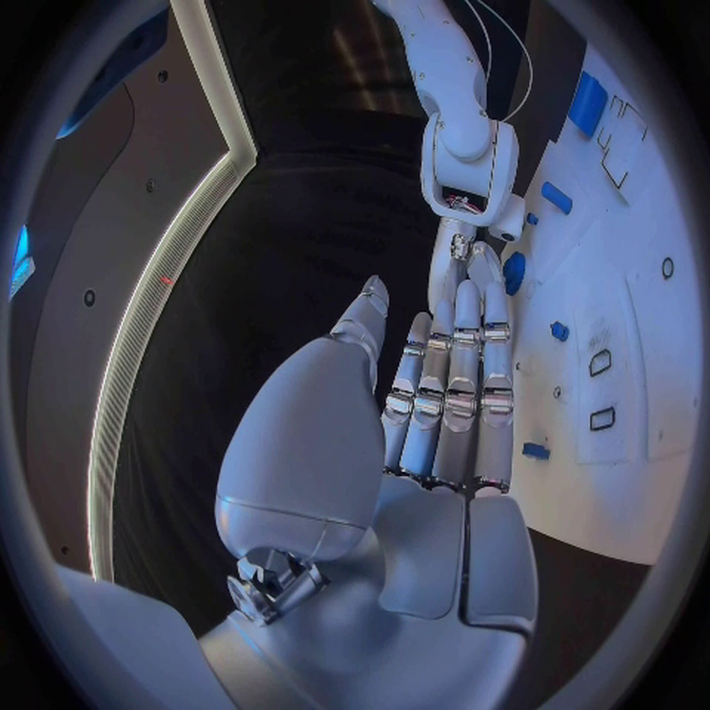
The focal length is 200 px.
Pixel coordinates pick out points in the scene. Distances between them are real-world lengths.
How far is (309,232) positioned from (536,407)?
95.7 cm

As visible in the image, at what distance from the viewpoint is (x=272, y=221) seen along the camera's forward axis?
938mm

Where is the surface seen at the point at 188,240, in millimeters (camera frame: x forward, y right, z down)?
(986, -1155, -627)

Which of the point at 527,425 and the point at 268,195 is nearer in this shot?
the point at 527,425

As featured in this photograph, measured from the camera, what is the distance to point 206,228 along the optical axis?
106.7 cm

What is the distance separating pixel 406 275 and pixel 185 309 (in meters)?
1.205

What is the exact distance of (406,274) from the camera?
28.49 inches

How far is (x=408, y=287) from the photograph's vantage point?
708 mm

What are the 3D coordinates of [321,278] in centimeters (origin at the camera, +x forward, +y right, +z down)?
(77.6, -14.7, -24.6)

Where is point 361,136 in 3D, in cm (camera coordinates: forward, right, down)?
(95.9, 2.1, -108.4)

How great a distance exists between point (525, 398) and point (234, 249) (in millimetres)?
1284

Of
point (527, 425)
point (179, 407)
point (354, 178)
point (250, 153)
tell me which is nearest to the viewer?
point (527, 425)

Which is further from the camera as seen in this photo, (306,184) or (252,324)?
(306,184)

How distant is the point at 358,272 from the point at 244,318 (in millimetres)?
520

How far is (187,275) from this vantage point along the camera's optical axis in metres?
0.986

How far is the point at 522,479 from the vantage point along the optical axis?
157 millimetres

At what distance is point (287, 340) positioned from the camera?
730 millimetres

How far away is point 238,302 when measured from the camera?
82.9cm

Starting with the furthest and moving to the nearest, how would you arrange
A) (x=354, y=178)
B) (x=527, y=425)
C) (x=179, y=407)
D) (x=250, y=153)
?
1. (x=250, y=153)
2. (x=354, y=178)
3. (x=179, y=407)
4. (x=527, y=425)

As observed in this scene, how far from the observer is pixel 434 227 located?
769mm

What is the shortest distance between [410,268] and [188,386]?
1.099 meters

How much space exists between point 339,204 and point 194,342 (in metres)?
0.925
